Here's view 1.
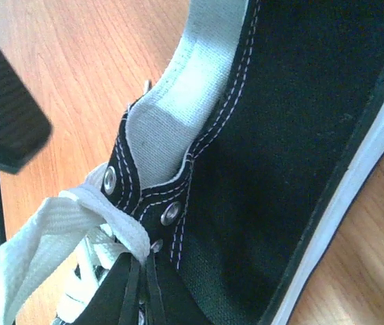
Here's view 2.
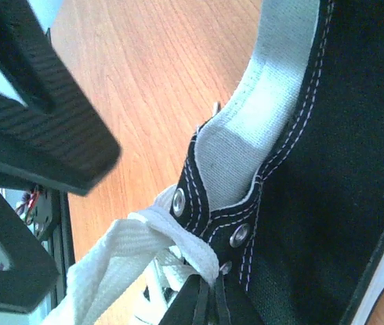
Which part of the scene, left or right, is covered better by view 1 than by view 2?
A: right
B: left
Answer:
A
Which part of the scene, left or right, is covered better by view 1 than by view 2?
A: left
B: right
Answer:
B
